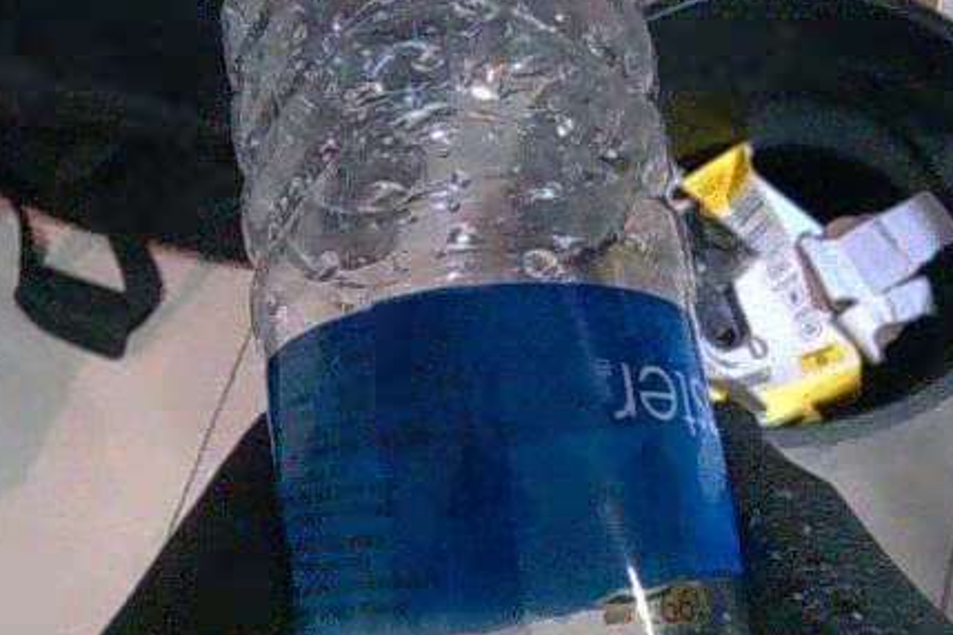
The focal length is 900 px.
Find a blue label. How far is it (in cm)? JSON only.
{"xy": [496, 451], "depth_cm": 6.9}
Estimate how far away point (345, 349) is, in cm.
7.4
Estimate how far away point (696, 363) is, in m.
0.08
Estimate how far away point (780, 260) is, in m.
0.53
